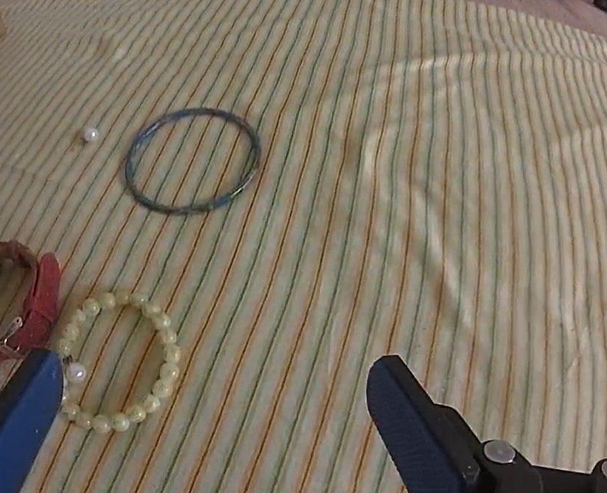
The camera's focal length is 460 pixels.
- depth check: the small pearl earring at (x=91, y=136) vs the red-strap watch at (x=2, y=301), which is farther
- The small pearl earring
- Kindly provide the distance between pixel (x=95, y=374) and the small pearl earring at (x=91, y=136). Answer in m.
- 0.135 m
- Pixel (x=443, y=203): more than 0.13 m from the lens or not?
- Yes
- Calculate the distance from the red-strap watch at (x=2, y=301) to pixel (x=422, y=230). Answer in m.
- 0.200 m
